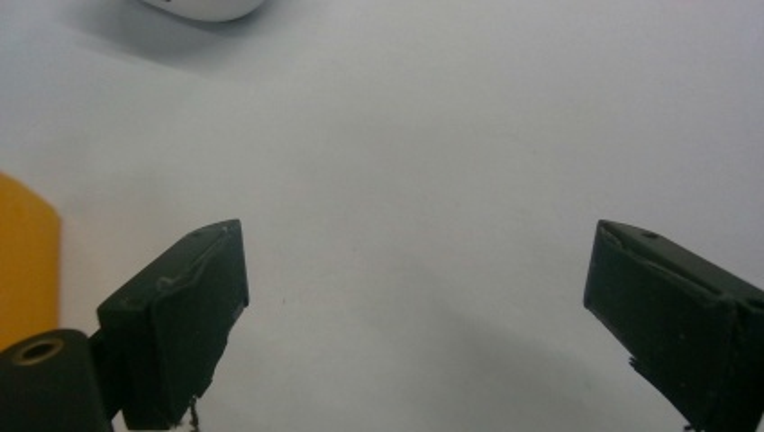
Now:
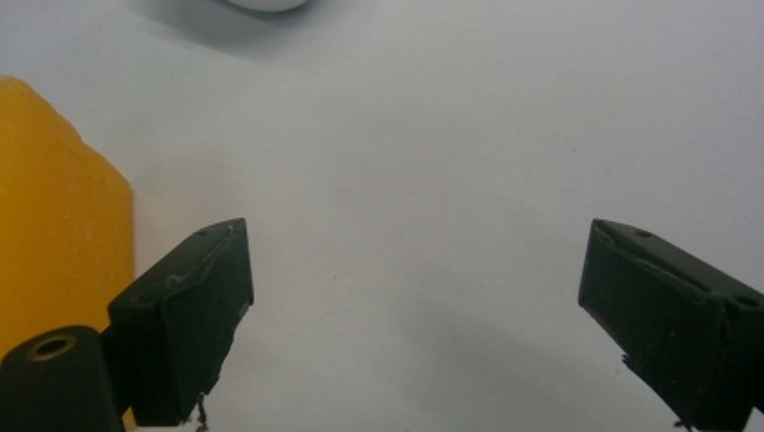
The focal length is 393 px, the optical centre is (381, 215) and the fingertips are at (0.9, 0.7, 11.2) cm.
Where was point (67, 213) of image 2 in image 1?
out of view
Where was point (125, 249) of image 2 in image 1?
[49, 278]
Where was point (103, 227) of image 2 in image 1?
[18, 256]
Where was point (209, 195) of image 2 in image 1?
[149, 217]
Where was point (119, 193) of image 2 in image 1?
[42, 220]
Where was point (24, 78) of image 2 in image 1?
out of view
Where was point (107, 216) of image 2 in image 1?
[23, 244]
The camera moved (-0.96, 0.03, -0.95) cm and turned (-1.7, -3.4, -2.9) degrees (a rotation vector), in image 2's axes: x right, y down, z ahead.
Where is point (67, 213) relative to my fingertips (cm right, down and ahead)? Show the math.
Same point in image 1: out of view, so can't triangulate
Depth ≈ 12.9 cm
Right of the camera = (x - centre x) · depth / focal length = (67 - 381) · 12.9 / 393 = -10.3 cm
Down from the camera = (y - centre y) · depth / focal length = (213 - 215) · 12.9 / 393 = -0.1 cm
From the fingertips = (right, down, depth) - fingertips = (-10.3, -0.1, 12.9) - (0.9, 0.7, 11.2) = (-11.2, -0.8, 1.7) cm
Between the fingers? no
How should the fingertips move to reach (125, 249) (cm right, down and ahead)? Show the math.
Same point in image 1: (49, 278)
Lens distortion: small
With the camera's turn undone = (49, 278) rotated by (1.7, 3.4, 2.9) degrees = (86, 248)
Shift in x = 86 - 125 = -39 px
Pixels from centre = 86 - 381 = -295 px
Depth = (focal length · move right - pixels from centre · move ahead) / shift = (393 · (-0.96) - (-295) · (-0.95)) / (-39) = (-377.28 - 280.25) / (-39) = -657.53 / (-39) = 16.9 cm
Right of the camera ≈ -11.2 cm
Down from the camera ≈ 1.5 cm
From the fingertips = (right, down, depth) - fingertips = (-11.2, 1.5, 16.9) - (0.9, 0.7, 11.2) = (-12.1, 0.8, 5.7) cm
Between the fingers? no
